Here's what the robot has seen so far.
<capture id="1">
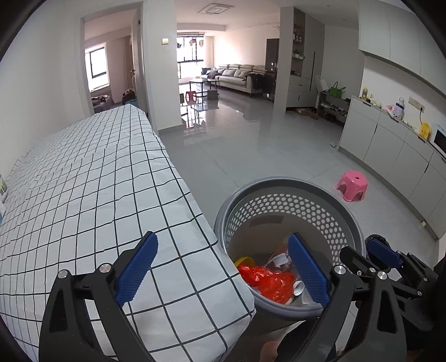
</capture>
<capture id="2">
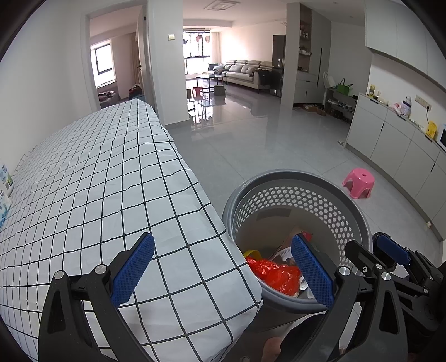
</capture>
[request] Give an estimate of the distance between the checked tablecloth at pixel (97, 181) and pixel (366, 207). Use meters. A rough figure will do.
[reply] The distance is about 1.8 meters.
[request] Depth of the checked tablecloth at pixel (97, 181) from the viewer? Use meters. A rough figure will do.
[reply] 0.3 meters.
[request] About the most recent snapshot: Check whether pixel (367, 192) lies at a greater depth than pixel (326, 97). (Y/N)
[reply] N.
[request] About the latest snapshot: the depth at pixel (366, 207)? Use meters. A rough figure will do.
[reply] I'd say 1.1 meters.
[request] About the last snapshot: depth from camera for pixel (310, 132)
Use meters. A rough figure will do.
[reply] The camera is 2.2 meters from pixel (310, 132).
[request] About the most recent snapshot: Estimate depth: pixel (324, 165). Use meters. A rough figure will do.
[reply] Around 1.6 meters.
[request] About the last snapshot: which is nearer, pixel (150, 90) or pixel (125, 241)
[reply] Pixel (125, 241), I think.
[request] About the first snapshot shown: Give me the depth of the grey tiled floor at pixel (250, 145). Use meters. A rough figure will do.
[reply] Somewhere near 2.0 meters.
